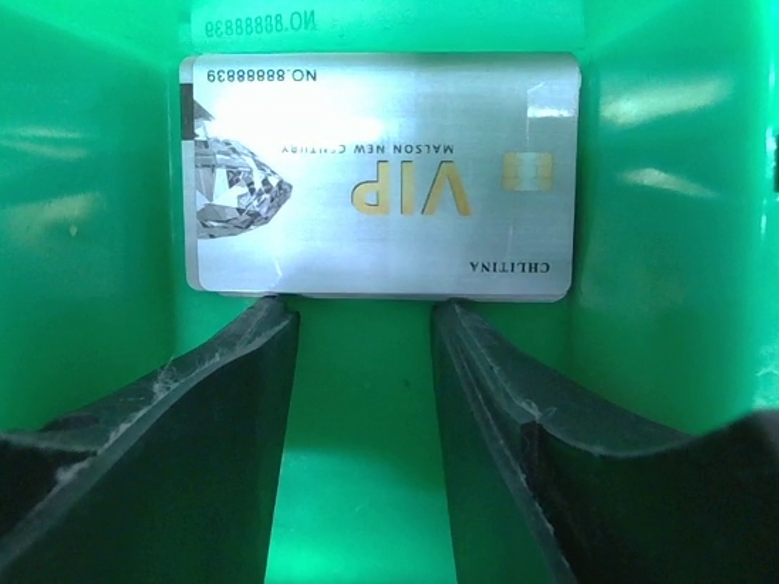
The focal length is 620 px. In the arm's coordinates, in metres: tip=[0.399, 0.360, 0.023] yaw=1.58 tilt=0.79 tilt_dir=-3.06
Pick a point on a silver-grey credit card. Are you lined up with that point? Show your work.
Silver-grey credit card: at (378, 165)
Spot straight below the gripper: (361, 315)
Offset right in the image ≈ 0.004 m
Offset up in the image ≈ 0.036 m
Image right, in the arm's axes = (cos(yaw), sin(yaw)) = (cos(1.58), sin(1.58)) = (-0.009, 1.000)
Image up, in the arm's axes = (-sin(yaw), cos(yaw)) = (-1.000, -0.009)
Move = offset right * image right + offset up * image up = 0.004 * (-0.009, 1.000) + 0.036 * (-1.000, -0.009) = (-0.036, 0.004) m
Target = tip + move = (0.399, 0.360) + (-0.036, 0.004) = (0.363, 0.364) m
Distance to move = sqrt((-0.036)^2 + 0.004^2) = 0.036 m
Lined up (within 0.02 m)? 0.036 >= 0.02, so no
